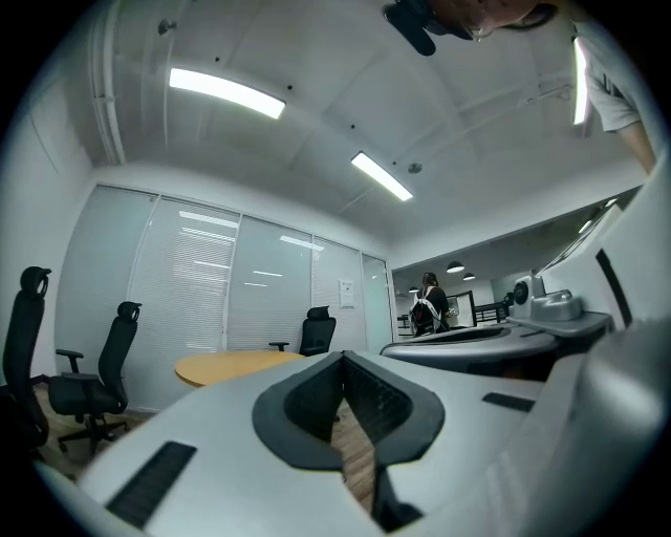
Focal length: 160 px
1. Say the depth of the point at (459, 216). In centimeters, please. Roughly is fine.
It's about 249 cm away.
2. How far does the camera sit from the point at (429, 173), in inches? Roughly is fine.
That's 100 in.
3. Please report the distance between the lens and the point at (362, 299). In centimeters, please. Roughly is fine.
277 cm or so.
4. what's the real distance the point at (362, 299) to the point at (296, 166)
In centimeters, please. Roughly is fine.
Straight line: 266 cm.
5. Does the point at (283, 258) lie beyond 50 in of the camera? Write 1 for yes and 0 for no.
1
